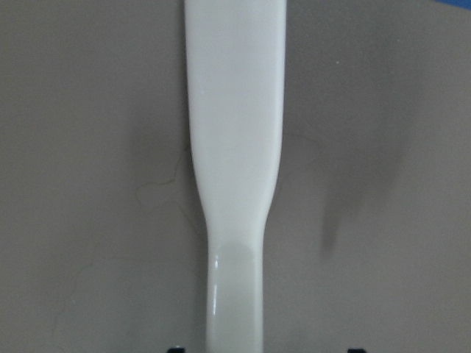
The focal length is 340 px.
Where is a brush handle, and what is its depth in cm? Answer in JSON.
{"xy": [234, 36], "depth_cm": 16.6}
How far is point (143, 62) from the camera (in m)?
0.19
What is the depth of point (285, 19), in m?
0.18
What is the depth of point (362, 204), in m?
0.20
